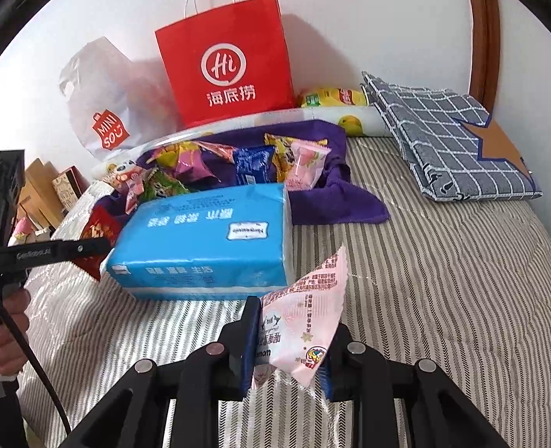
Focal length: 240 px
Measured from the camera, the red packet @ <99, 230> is 20.5 centimeters away.
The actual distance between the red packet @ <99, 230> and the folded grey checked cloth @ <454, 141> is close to 49.2 centimeters.
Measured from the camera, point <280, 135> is 37.6 centimeters away.
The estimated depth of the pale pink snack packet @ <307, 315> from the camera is 8.5 centimeters.
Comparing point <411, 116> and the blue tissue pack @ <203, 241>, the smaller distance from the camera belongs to the blue tissue pack @ <203, 241>.
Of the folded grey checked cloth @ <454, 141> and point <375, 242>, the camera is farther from the folded grey checked cloth @ <454, 141>.
